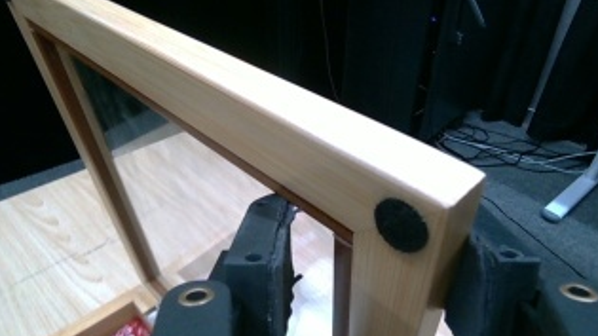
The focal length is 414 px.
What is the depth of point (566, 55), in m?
1.687
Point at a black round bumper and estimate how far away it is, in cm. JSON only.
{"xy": [399, 225], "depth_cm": 7.2}
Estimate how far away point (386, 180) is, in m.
0.069
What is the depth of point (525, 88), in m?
1.914
